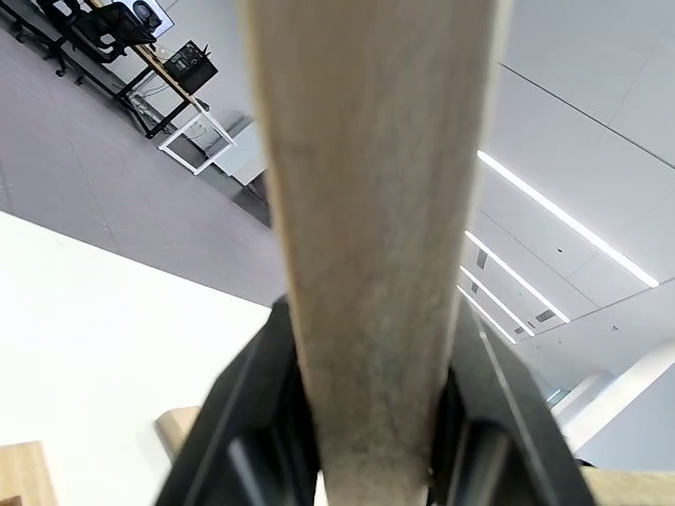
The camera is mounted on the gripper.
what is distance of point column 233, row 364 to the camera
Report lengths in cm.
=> about 6.1 centimetres
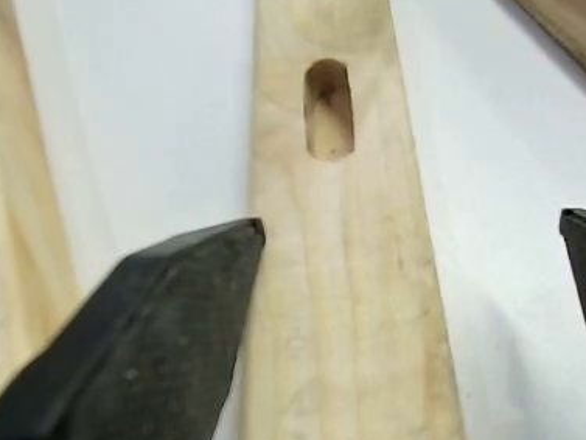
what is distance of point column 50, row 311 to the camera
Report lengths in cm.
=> about 11.5 centimetres
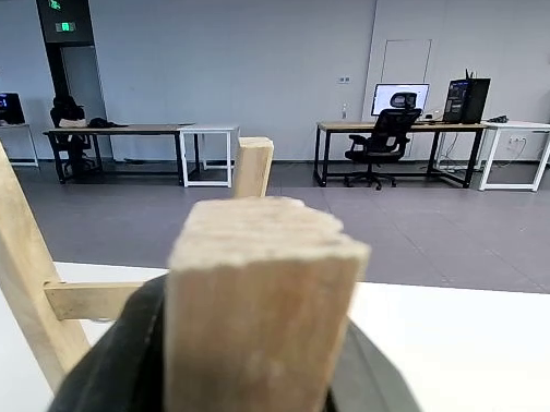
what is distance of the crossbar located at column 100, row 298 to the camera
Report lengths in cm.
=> about 15.7 centimetres
